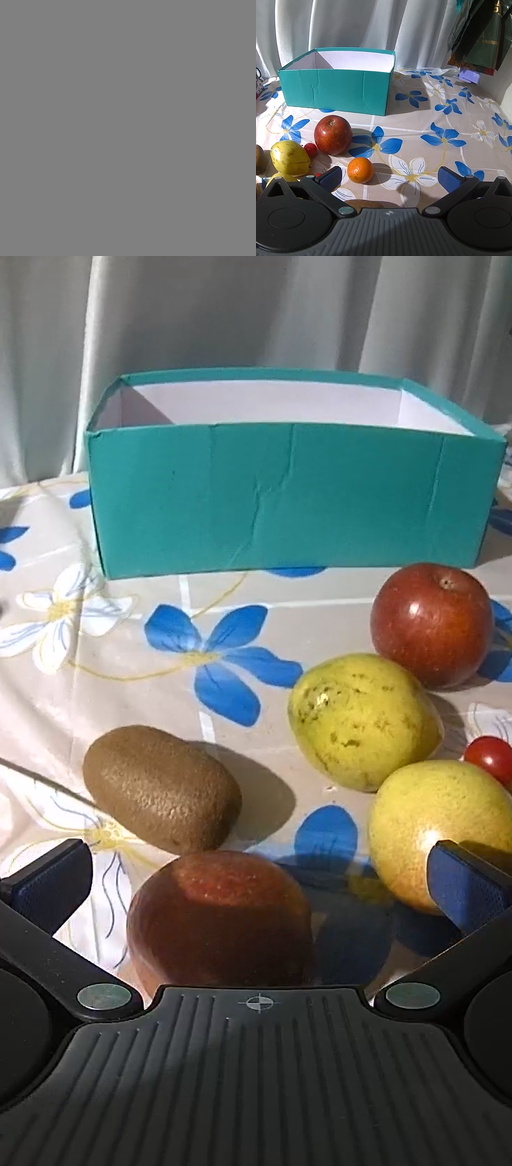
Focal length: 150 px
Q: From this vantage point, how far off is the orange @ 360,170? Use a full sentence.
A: The image puts the orange @ 360,170 at a depth of 8 inches.
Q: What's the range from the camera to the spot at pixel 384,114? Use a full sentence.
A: From the lens, the spot at pixel 384,114 is about 14 inches away.
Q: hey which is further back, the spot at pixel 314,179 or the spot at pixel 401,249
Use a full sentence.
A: Measured from the camera, the farther of the spot at pixel 314,179 and the spot at pixel 401,249 is the spot at pixel 314,179.
